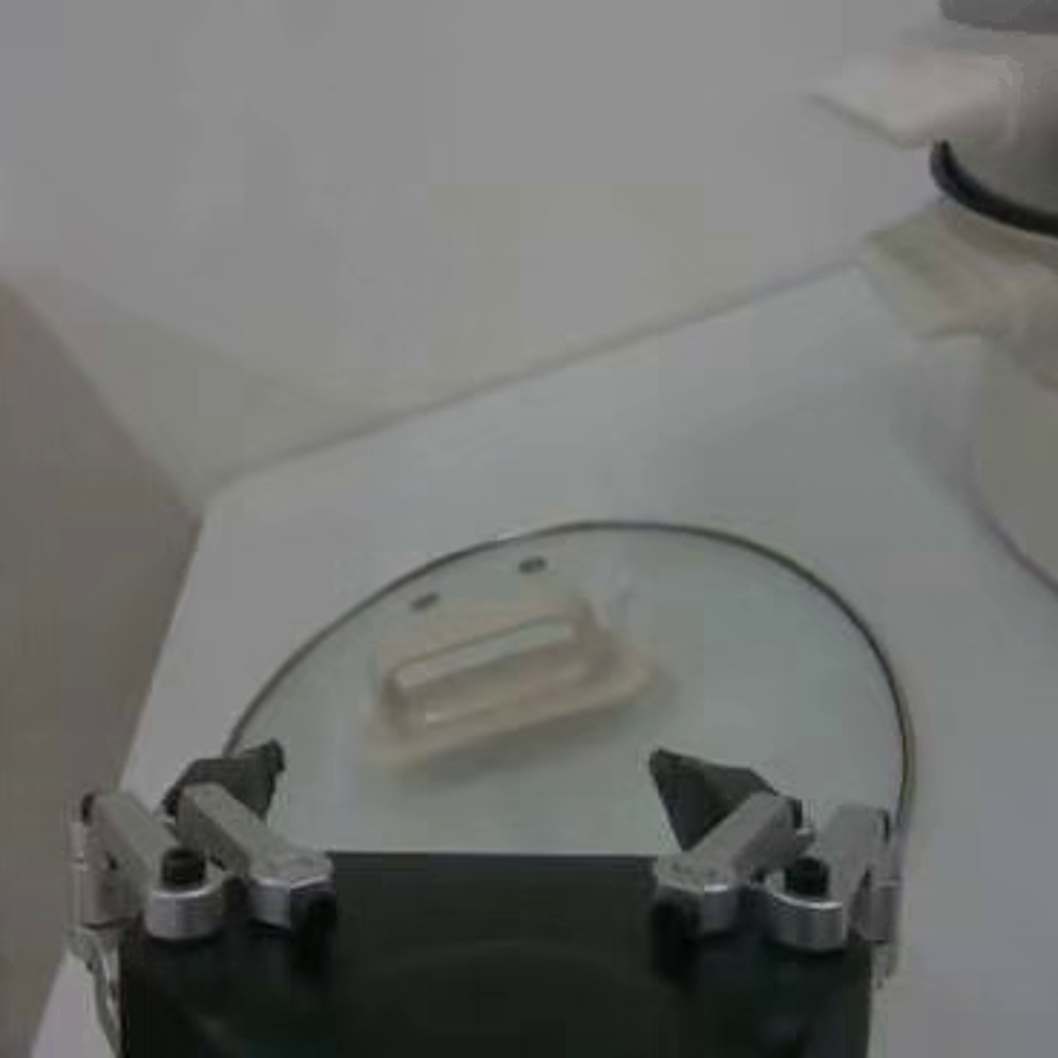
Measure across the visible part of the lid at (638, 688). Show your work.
Actual size ≈ 28.2 cm
Edges: (265, 688), (895, 688)
Apparent size = 895 − 265 = 630 px
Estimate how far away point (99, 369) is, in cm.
65.8
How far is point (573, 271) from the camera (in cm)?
61.9
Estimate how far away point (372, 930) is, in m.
0.145
